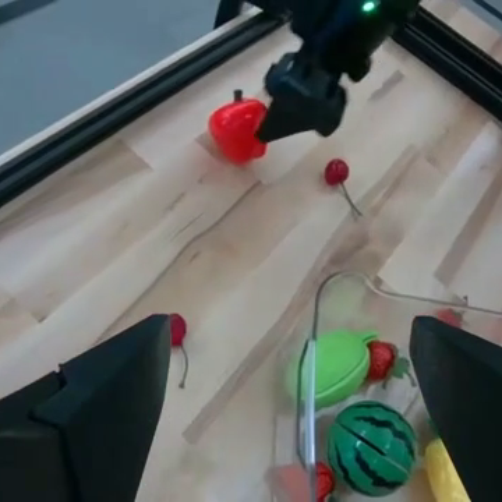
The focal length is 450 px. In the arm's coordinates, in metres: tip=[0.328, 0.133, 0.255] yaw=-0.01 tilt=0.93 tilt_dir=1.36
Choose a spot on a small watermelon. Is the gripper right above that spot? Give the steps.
Small watermelon: at (370, 445)
Where the gripper would land: (174, 466)
Offset right in the image: about 0.123 m
Offset up in the image: about 0.010 m
Image right, in the arm's axes = (cos(yaw), sin(yaw)) = (cos(-0.01), sin(-0.01)) = (1.000, -0.010)
Image up, in the arm's axes = (-sin(yaw), cos(yaw)) = (0.010, 1.000)
Move = offset right * image right + offset up * image up = 0.123 * (1.000, -0.010) + 0.010 * (0.010, 1.000) = (0.123, 0.009) m
Goal = tip + move = (0.328, 0.133) + (0.123, 0.009) = (0.451, 0.142) m
Distance to move = sqrt(0.123^2 + 0.009^2) = 0.123 m
Lined up (within 0.02 m)? 0.123 >= 0.02, so no
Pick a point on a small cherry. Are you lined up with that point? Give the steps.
Small cherry: at (336, 173)
Where the gripper would land: (174, 466)
Offset right in the image: about 0.133 m
Offset up in the image: about 0.267 m
Image right, in the arm's axes = (cos(yaw), sin(yaw)) = (cos(-0.01), sin(-0.01)) = (1.000, -0.010)
Image up, in the arm's axes = (-sin(yaw), cos(yaw)) = (0.010, 1.000)
Move = offset right * image right + offset up * image up = 0.133 * (1.000, -0.010) + 0.267 * (0.010, 1.000) = (0.136, 0.266) m
Goal = tip + move = (0.328, 0.133) + (0.136, 0.266) = (0.464, 0.399) m
Distance to move = sqrt(0.136^2 + 0.266^2) = 0.299 m
Lined up (within 0.02 m)? 0.299 >= 0.02, so no
